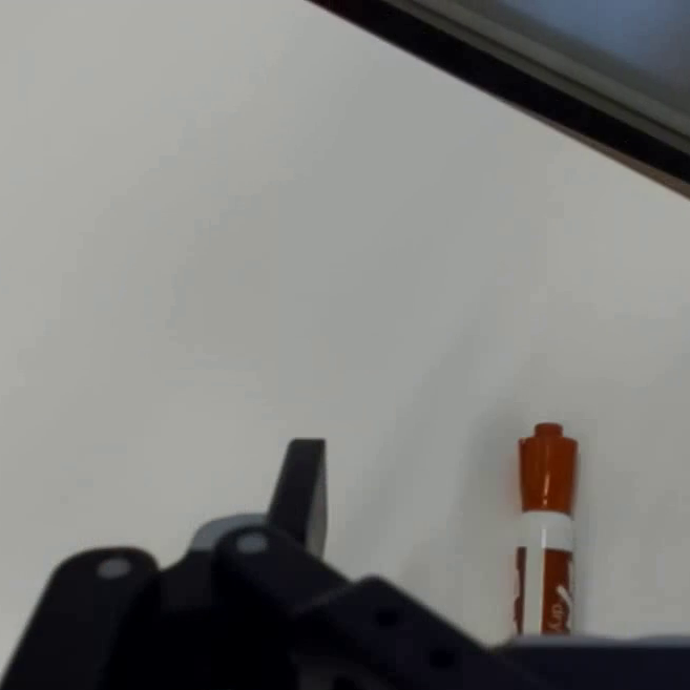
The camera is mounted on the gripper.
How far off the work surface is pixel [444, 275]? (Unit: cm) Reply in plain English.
Pixel [444, 275] is 0 cm above the work surface.
